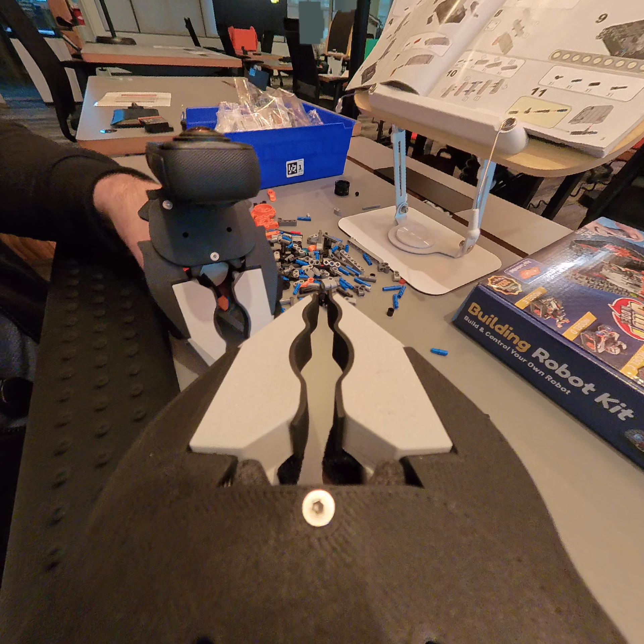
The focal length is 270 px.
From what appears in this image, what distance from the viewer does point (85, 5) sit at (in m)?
4.83

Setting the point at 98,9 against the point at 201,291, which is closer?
the point at 201,291

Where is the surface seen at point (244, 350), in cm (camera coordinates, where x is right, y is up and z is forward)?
(-2.7, -1.0, 9.3)

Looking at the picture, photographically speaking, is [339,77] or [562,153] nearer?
[562,153]

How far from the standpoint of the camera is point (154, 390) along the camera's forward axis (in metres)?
0.22

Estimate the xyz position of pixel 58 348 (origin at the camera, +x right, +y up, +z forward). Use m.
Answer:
(-0.231, -0.023, 0.236)

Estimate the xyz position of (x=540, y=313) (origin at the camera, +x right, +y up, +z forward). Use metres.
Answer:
(0.197, 0.008, 0.243)

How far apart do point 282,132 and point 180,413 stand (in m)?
0.55

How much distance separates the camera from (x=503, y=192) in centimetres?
186.9

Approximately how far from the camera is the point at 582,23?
0.23 meters

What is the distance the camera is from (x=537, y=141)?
233mm

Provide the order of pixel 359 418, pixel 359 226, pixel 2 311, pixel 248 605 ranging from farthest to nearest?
pixel 359 226 > pixel 2 311 > pixel 359 418 > pixel 248 605

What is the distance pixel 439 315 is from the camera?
12.65 inches

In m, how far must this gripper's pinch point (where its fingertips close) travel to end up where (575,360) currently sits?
0.22

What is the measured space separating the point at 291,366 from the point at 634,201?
147.4cm

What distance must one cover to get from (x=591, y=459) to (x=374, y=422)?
0.26 meters

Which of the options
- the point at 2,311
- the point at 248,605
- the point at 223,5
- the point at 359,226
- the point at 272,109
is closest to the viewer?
the point at 248,605

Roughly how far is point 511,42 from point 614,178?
1171 millimetres

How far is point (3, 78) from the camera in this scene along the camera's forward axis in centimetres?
420.6

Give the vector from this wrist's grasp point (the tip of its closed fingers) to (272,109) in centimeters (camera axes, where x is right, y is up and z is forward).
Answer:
(-9.9, 40.7, 38.4)

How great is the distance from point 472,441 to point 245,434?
0.06 meters

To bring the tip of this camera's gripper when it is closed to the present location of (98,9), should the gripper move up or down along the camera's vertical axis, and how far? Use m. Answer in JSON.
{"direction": "up", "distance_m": 5.704}

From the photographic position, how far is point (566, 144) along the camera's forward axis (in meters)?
0.21

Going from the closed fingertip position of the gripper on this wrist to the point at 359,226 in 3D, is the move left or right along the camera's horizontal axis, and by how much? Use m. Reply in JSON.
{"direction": "right", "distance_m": 0.063}

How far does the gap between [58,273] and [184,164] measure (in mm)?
306

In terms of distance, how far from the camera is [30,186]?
257 mm

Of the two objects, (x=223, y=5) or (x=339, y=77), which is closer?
(x=339, y=77)
